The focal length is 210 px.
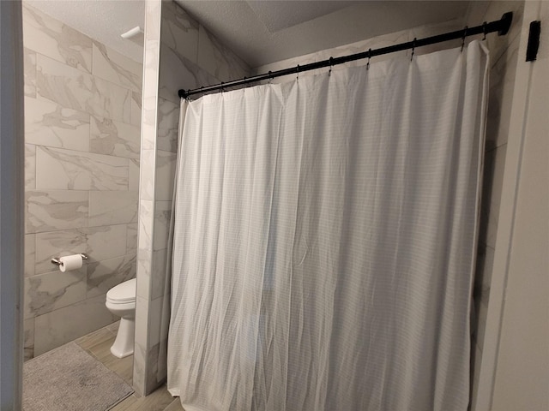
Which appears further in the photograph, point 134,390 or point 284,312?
point 134,390

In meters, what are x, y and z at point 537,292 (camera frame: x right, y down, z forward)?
(0.56, 0.19, 0.46)

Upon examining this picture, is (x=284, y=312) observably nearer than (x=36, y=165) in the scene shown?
Yes

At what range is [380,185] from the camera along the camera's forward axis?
2.64 feet

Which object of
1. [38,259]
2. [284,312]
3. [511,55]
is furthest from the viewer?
[38,259]

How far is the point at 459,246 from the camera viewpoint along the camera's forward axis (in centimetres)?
69

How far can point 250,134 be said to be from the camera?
1.04 meters

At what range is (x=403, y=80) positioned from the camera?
770 mm

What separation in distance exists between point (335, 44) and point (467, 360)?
188 centimetres

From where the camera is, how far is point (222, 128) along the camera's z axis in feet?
3.67

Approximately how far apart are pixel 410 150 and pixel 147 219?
4.40 feet

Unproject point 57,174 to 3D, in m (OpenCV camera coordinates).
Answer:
(-1.56, -0.23, 1.54)

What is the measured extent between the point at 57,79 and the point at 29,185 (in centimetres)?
77

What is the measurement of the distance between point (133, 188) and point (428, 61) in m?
2.27

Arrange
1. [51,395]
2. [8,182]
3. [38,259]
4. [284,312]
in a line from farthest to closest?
[38,259], [51,395], [284,312], [8,182]

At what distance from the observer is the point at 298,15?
126 centimetres

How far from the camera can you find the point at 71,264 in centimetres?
155

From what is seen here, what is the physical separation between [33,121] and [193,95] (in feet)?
3.63

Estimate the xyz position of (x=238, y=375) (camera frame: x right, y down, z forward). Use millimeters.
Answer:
(-181, 845, 1063)

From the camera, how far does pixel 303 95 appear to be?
3.04 feet

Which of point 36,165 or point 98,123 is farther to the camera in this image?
point 98,123

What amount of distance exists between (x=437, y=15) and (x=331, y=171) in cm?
126

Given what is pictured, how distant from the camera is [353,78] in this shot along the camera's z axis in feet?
2.77
